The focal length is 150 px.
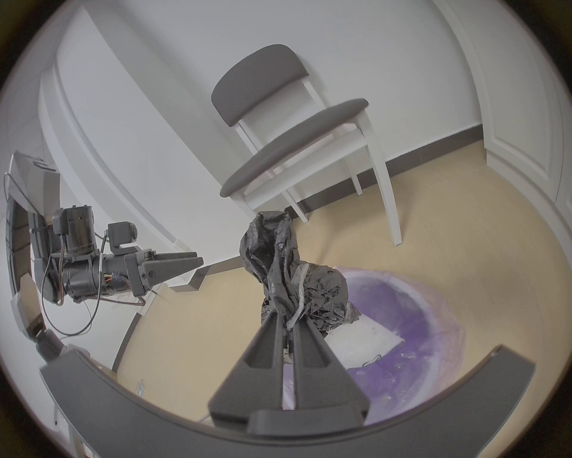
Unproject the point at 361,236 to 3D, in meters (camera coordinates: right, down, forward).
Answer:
(0.294, 0.027, 0.554)

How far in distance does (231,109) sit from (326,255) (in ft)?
2.278

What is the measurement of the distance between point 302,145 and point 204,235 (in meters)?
0.725

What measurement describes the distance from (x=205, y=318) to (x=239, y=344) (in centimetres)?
36.6

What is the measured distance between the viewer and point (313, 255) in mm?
642

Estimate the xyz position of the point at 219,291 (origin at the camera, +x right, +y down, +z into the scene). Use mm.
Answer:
(-401, 379, 867)

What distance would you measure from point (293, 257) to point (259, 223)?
2.7 centimetres

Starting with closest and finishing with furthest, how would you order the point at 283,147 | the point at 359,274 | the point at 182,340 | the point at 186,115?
1. the point at 359,274
2. the point at 283,147
3. the point at 186,115
4. the point at 182,340

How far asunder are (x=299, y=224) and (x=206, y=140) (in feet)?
2.035

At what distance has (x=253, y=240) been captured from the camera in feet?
0.255

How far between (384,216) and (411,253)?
7.90 inches

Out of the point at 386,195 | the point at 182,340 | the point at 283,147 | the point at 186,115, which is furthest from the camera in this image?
the point at 182,340

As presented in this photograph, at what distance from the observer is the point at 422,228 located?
0.405m

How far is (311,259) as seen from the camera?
0.634 meters

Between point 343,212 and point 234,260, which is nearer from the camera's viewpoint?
point 343,212

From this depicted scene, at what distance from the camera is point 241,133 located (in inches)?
22.70

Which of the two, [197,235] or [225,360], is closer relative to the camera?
[225,360]

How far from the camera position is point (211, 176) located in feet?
1.742

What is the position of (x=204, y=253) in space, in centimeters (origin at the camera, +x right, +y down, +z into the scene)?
(-50.9, 15.2, 90.6)

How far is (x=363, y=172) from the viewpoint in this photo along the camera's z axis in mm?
685

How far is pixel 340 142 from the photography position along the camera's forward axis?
27.8 centimetres

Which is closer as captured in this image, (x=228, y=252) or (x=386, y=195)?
(x=386, y=195)

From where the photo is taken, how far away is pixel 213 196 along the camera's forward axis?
0.591 m
